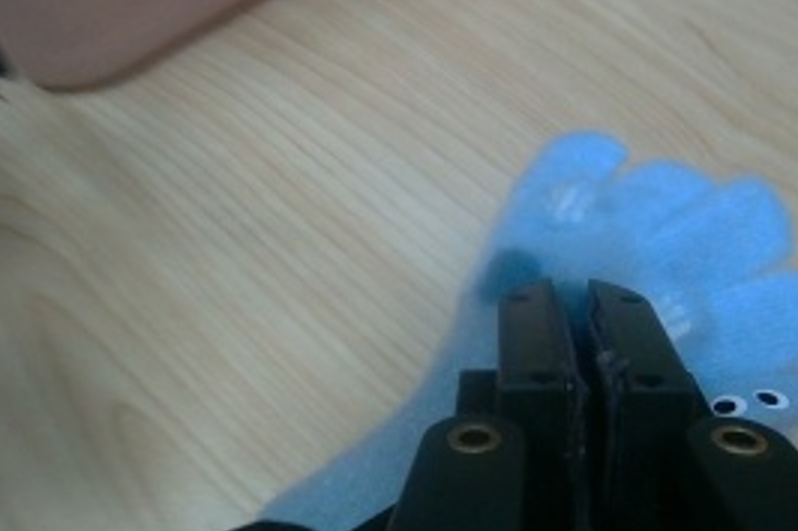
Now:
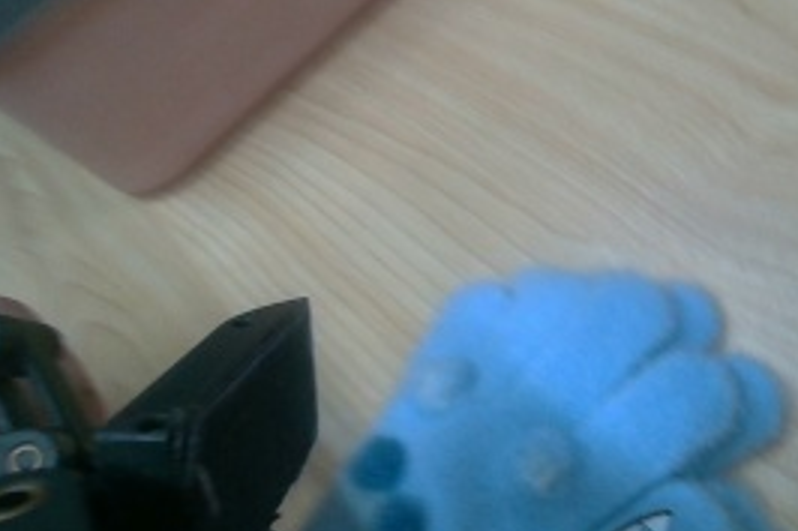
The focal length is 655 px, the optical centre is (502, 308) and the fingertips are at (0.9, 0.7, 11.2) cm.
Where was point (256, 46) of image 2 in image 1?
out of view
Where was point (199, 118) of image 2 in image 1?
[147, 17]
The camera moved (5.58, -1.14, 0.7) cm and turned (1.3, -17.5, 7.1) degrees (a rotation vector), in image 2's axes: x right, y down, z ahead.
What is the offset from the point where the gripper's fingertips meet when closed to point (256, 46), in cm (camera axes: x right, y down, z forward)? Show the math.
In image 1: out of view, so can't triangulate
Estimated depth ≈ 24.8 cm
Right of the camera = (x − centre x) × depth ÷ focal length = (256 − 502) × 24.8 ÷ 655 = -9.3 cm
Down from the camera = (y − centre y) × depth ÷ focal length = (46 − 308) × 24.8 ÷ 655 = -9.9 cm
From the fingertips = (right, down, depth) − fingertips = (-9.3, -9.9, 24.8) − (0.9, 0.7, 11.2) = (-10.2, -10.6, 13.6) cm
Would the fingertips close on that exact spot? no
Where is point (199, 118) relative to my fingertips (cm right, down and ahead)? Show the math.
In image 1: (147, 17)
Lens distortion: small
With the camera's turn undone = (147, 17) rotated by (-1.3, 17.5, -7.1) degrees = (349, 95)
Shift in x = 349 − 199 = 150 px
Pixels from centre = 349 − 502 = -153 px
Depth = (focal length × move right − pixels from centre × move ahead) ÷ shift = (655 × 5.58 − (-153) × 0.7) ÷ 150 = (3654.9 − (-107.1)) ÷ 150 = 3762 ÷ 150 = 25.1 cm
Right of the camera = (x − centre x) × depth ÷ focal length = (199 − 502) × 25.1 ÷ 655 = -11.6 cm
Down from the camera = (y − centre y) × depth ÷ focal length = (118 − 308) × 25.1 ÷ 655 = -7.3 cm
From the fingertips = (right, down, depth) − fingertips = (-11.6, -7.3, 25.1) − (0.9, 0.7, 11.2) = (-12.5, -8.0, 13.9) cm
Would the fingertips close on that exact spot? no
